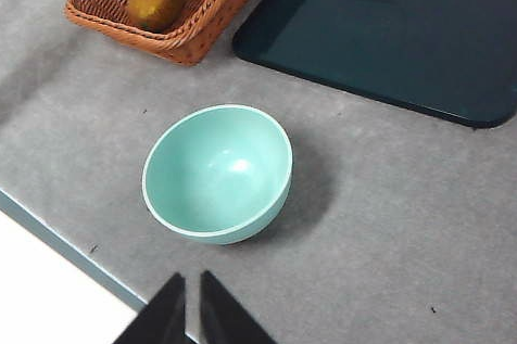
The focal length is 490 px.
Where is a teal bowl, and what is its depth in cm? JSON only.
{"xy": [218, 169], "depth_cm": 42.2}
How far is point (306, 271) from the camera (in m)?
0.364
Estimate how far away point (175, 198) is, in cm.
40.1
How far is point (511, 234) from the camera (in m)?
0.331
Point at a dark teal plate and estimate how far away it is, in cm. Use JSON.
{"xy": [426, 39], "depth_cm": 43.6}
